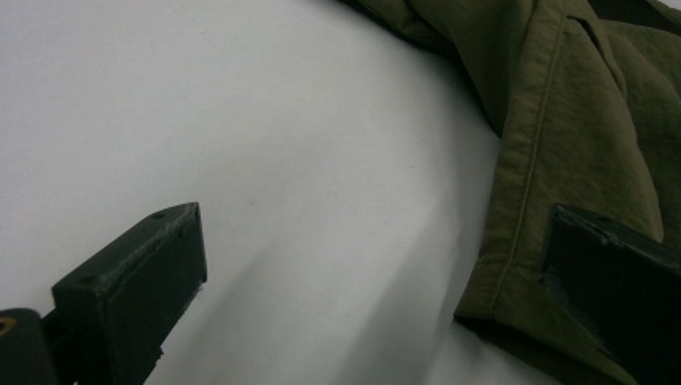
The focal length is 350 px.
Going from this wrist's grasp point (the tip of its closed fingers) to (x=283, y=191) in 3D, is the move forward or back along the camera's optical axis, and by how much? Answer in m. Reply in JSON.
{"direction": "forward", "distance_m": 0.026}

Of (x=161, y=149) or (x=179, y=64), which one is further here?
(x=179, y=64)

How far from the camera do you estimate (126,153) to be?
5.26 inches

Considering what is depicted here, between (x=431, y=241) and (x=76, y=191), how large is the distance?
0.436 ft

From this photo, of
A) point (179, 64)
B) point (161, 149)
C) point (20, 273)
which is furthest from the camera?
point (179, 64)

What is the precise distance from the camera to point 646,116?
0.576 ft

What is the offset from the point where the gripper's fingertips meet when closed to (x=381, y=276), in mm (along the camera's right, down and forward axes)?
(6, 24, 16)

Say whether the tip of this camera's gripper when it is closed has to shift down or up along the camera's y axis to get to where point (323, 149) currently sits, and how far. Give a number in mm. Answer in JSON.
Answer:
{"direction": "up", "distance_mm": 27}

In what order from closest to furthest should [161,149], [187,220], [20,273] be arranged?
[187,220] < [20,273] < [161,149]

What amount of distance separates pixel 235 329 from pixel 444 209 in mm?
96

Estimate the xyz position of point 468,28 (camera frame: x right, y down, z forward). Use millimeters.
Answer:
(67, -87, 183)

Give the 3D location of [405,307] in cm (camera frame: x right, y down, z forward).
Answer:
(2.3, 4.1, 12.5)

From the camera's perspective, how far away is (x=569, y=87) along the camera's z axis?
0.494 feet

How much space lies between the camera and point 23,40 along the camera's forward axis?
152 mm

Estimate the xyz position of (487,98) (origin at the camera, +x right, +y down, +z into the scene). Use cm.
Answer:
(7.9, -5.1, 18.7)

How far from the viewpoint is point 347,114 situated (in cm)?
17.1

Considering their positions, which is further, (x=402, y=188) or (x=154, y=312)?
(x=402, y=188)

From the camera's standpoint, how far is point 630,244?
67 mm

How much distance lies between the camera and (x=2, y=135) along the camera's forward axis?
12.7 centimetres

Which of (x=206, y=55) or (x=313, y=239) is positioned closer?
(x=313, y=239)

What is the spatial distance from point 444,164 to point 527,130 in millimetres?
38

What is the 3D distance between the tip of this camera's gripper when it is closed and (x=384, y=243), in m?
0.028

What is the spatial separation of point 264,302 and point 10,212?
0.088 meters

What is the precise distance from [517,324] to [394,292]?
0.041 metres

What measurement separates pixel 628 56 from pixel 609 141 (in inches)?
3.56

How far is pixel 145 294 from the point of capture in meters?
0.063

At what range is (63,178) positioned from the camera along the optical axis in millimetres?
123
